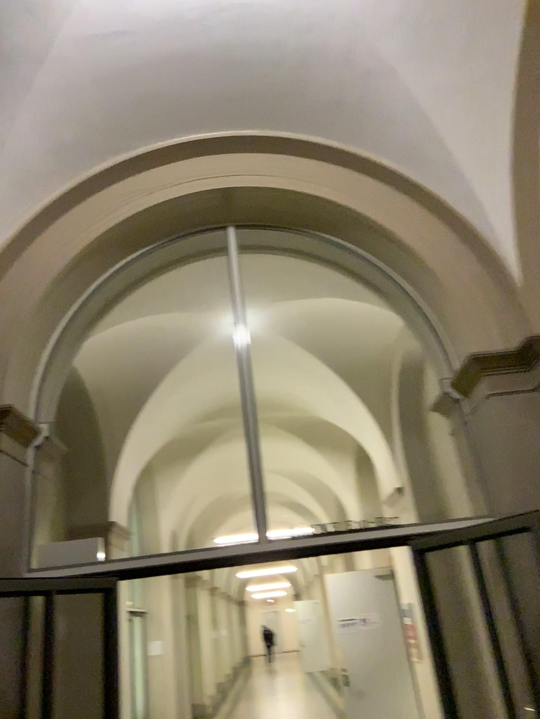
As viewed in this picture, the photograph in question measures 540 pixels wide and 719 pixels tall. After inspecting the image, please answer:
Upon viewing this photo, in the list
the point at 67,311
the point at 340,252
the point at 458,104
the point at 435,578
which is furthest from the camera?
the point at 340,252

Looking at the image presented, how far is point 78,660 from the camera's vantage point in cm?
268

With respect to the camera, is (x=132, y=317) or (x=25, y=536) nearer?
(x=25, y=536)

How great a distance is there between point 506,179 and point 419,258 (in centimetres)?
70

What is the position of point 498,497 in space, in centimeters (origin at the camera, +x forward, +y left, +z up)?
(328, -125, -80)

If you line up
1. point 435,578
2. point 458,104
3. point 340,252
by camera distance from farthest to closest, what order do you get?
point 340,252 > point 458,104 > point 435,578

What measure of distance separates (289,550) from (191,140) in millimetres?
2575

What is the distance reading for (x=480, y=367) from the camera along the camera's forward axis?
136 inches

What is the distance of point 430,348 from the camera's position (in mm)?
4430

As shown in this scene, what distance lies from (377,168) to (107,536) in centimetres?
279

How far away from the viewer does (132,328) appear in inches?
178

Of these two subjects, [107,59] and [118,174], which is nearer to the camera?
[107,59]

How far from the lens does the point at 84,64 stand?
3.14m

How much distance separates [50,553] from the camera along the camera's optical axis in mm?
3299

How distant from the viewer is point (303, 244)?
4.45m

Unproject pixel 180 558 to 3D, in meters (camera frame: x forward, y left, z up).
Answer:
(3.28, 0.49, -1.13)

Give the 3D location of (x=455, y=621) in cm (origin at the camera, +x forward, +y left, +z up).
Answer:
(307, -96, -138)

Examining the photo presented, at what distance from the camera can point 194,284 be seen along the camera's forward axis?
4.63 m

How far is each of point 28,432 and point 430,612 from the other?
7.77 ft

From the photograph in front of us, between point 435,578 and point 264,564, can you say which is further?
point 264,564

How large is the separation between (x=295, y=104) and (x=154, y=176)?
1013 millimetres

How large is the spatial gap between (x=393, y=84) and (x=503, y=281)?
50.0 inches

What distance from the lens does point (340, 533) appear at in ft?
10.8
